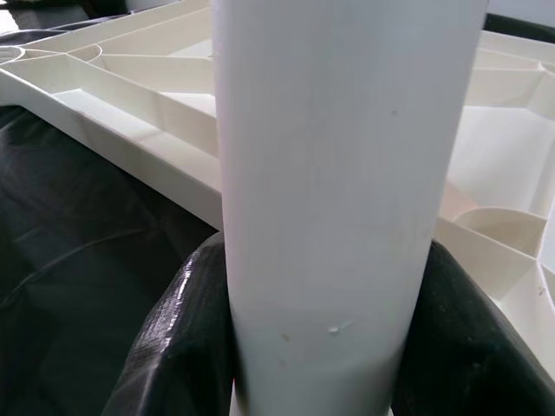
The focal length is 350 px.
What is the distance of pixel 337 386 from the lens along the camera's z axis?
0.061 metres

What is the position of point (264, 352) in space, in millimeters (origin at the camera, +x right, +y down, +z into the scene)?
(-2, 26, 61)

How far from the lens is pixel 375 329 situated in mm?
58

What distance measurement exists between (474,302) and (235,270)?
1.61 inches

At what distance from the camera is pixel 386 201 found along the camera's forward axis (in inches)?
2.08

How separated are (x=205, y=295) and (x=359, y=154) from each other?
3.6 cm

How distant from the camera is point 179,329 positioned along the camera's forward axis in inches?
2.20

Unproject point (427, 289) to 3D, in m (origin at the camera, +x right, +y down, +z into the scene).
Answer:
(0.026, 0.015, 0.062)

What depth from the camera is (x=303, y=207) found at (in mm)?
52

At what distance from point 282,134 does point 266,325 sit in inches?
1.25

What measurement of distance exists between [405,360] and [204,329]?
38 millimetres

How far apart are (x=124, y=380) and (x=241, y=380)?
2.3cm

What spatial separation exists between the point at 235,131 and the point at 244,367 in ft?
0.143

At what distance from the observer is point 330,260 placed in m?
0.053

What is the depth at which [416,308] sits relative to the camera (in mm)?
62

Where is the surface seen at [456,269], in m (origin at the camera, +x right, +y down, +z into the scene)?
(0.033, 0.013, 0.066)

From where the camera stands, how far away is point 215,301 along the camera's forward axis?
0.062 m

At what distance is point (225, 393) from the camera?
64mm
